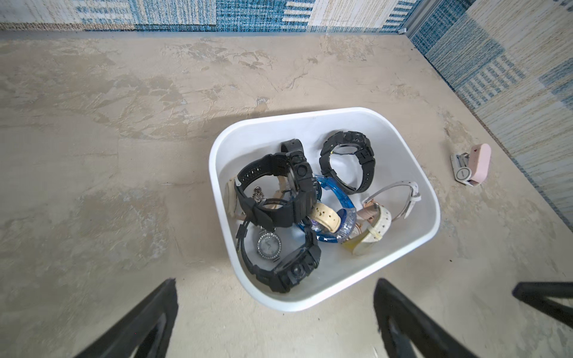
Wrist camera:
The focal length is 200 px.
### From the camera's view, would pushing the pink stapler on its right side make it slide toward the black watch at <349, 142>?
yes

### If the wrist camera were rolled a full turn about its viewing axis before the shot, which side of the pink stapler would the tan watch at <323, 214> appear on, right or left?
left

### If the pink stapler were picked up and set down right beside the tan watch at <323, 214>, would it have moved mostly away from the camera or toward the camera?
toward the camera

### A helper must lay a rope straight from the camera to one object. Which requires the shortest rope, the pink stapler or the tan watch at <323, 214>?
the tan watch

